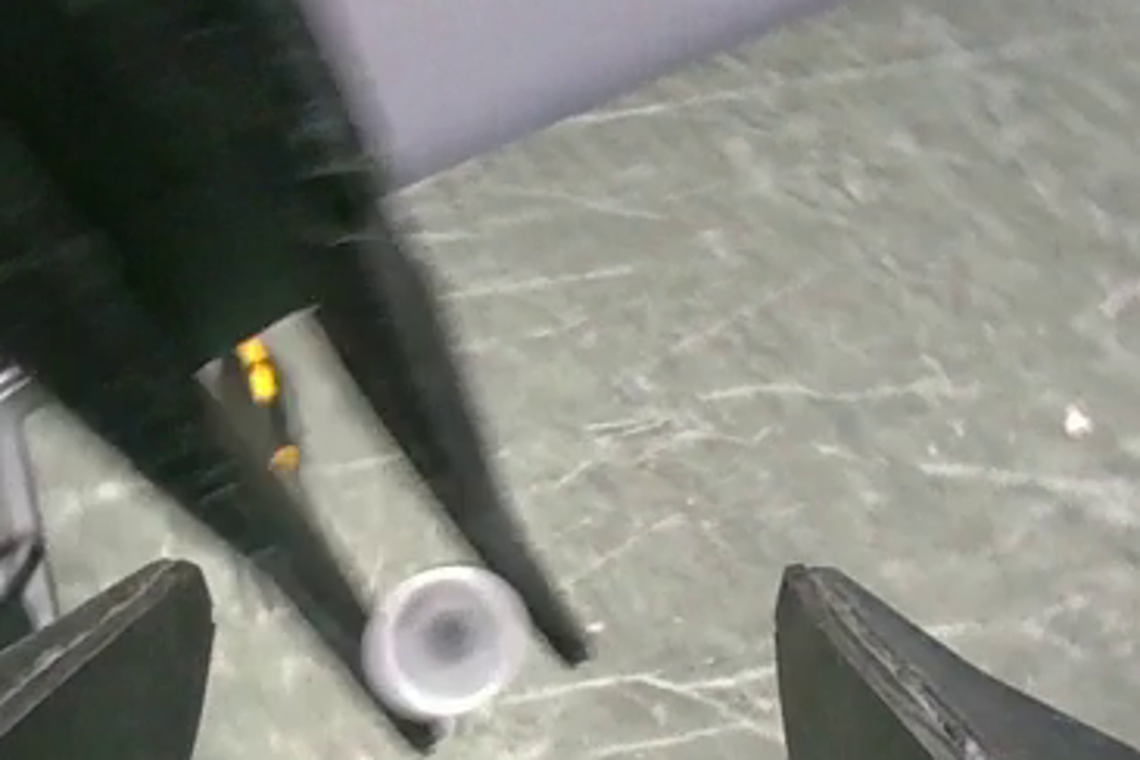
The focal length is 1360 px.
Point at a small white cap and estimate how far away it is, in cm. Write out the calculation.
Pixel: (443, 643)
Endpoints: (373, 689), (513, 596)
Apparent span = sqrt((513 - 373)**2 + (689 - 596)**2) = 168 px
Actual span ~ 2.2 cm
Depth = focal length * actual span / apparent span = 1360 * 2.2 / 168 = 17.8 cm
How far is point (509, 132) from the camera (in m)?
0.773
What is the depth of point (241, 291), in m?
0.183
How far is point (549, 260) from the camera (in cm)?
69.8
